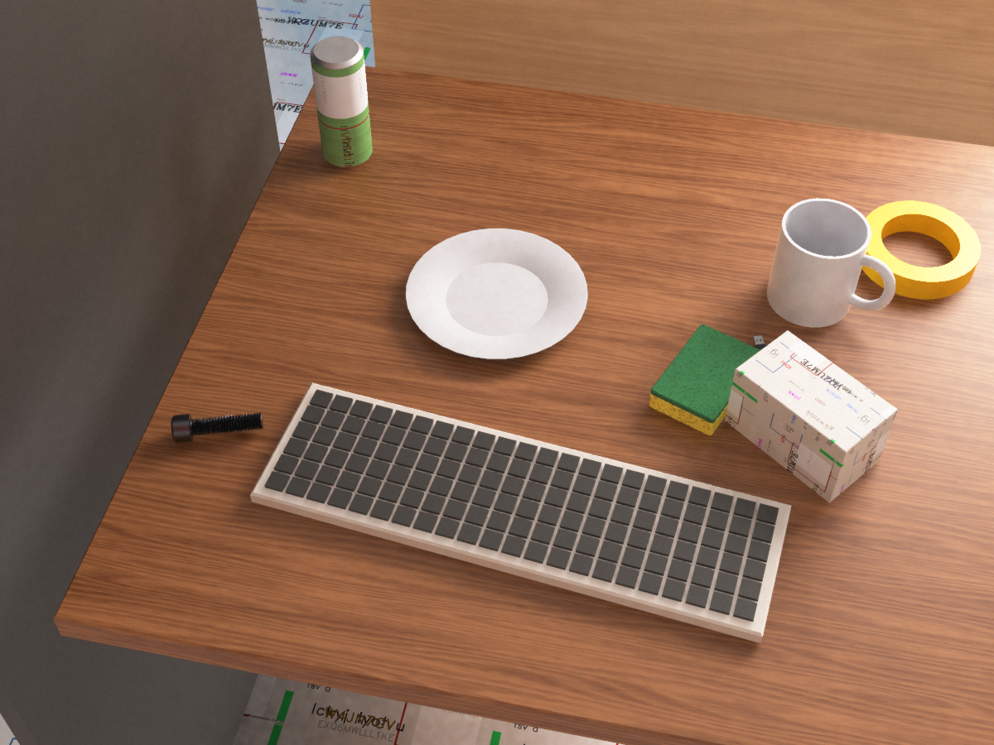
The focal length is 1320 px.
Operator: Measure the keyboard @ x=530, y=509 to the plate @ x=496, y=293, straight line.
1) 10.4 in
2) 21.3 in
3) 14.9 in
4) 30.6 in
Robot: 1
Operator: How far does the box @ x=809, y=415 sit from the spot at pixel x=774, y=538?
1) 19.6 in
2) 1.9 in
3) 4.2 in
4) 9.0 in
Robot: 3
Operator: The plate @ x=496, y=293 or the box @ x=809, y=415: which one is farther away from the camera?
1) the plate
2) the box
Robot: 1
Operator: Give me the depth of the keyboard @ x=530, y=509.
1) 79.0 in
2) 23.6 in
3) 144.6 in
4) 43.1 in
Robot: 4
